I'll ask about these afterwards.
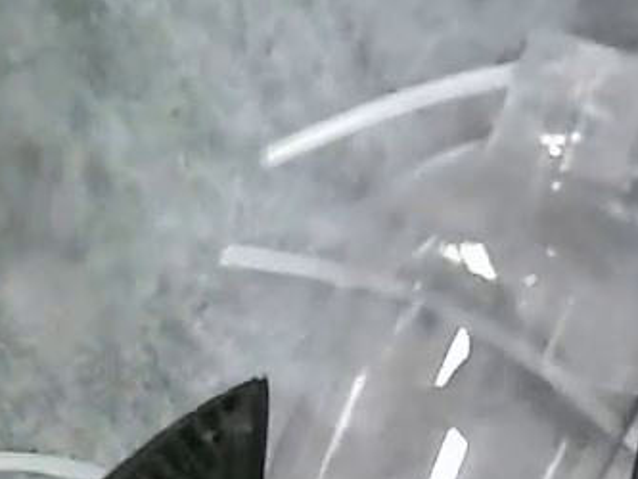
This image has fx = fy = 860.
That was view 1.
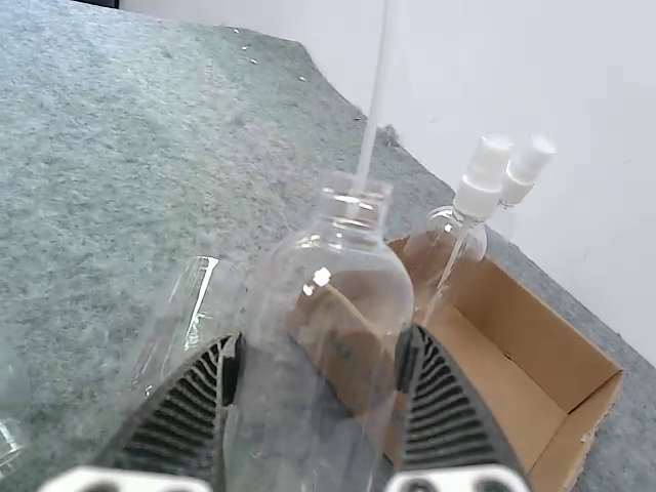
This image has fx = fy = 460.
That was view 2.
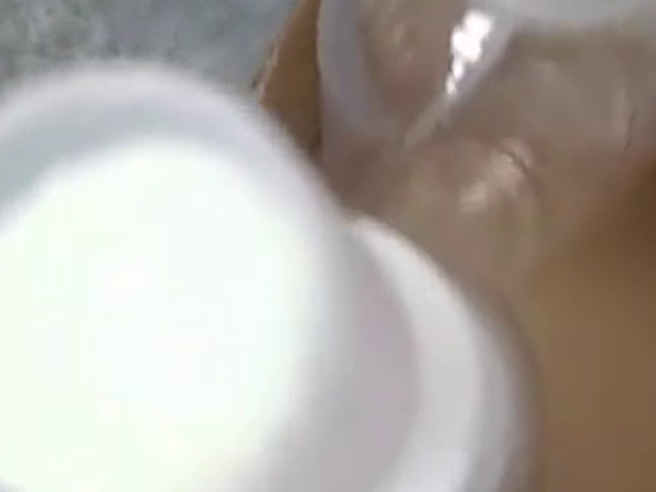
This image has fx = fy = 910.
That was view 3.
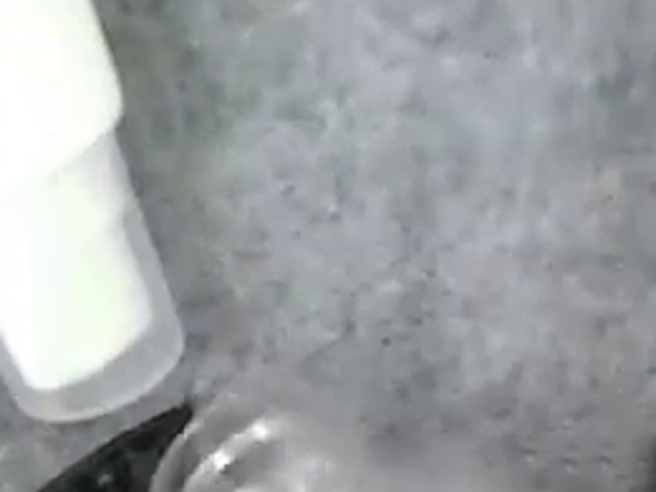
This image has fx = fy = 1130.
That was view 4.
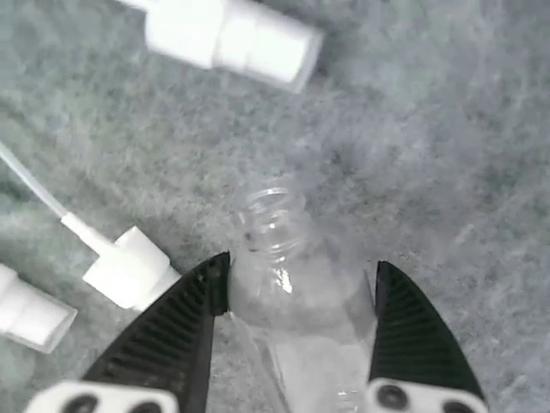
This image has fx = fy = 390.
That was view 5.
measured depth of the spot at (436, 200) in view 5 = 0.140 m
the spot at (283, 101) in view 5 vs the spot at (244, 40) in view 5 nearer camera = the spot at (244, 40) in view 5
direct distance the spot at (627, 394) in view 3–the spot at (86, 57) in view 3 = 0.138 m
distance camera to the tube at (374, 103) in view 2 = 0.615 m
